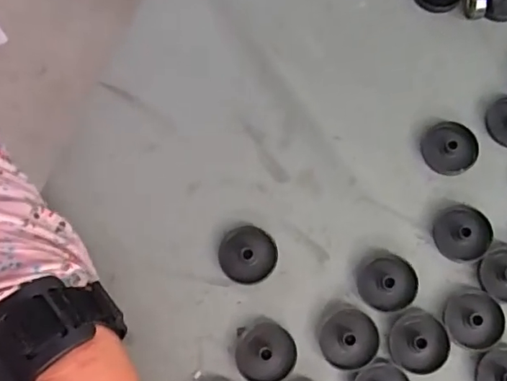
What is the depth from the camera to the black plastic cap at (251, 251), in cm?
29.4
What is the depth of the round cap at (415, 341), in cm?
28.4
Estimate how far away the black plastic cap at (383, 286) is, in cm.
29.2
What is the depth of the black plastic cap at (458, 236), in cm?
29.9
